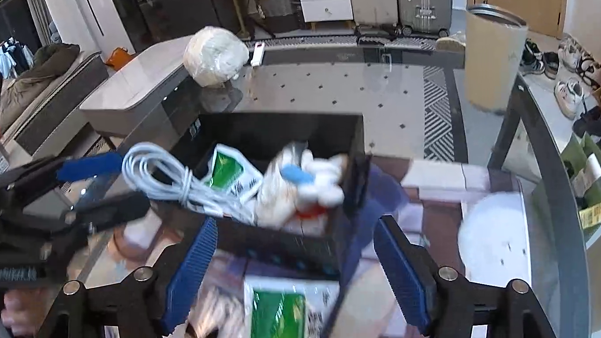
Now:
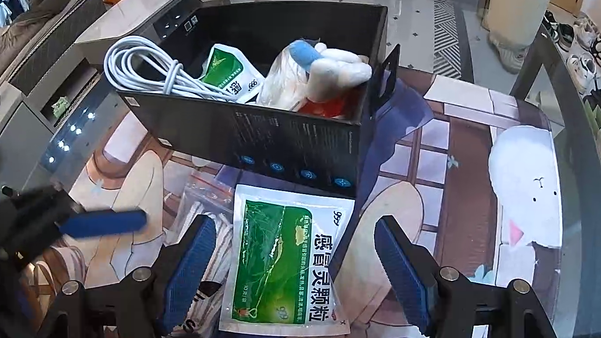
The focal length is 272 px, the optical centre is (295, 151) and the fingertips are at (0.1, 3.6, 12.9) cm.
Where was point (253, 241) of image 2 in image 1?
[260, 319]
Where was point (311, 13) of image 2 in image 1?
[299, 118]
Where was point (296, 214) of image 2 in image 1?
[293, 298]
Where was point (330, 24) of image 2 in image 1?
[315, 130]
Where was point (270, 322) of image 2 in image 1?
out of view
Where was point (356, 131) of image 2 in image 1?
[332, 243]
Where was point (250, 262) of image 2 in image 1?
[259, 335]
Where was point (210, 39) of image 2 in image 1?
[213, 139]
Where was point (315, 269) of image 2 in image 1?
out of view
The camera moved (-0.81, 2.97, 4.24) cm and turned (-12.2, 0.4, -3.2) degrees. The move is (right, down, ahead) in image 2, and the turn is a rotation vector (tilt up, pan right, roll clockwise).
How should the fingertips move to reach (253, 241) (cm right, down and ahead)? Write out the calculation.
Same point in image 1: (260, 319)
Lens distortion: too large to triangulate
Estimated depth ~ 13.9 cm
Right of the camera ~ -2.3 cm
Down from the camera ~ 4.8 cm
From the fingertips = (right, down, depth) - fingertips = (-2.3, 4.8, 13.9) - (0.1, 3.6, 12.9) = (-2.4, 1.2, 1.0) cm
If I closed now, would that point be between the fingertips? maybe
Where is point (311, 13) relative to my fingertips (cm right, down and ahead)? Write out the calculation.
Same point in image 1: (299, 118)
Lens distortion: too large to triangulate
Estimated depth ~ 19.1 cm
Right of the camera ~ 1.2 cm
Down from the camera ~ -10.8 cm
From the fingertips = (right, down, depth) - fingertips = (1.2, -10.8, 19.1) - (0.1, 3.6, 12.9) = (1.1, -14.4, 6.2) cm
If I closed now, would that point be between the fingertips? no
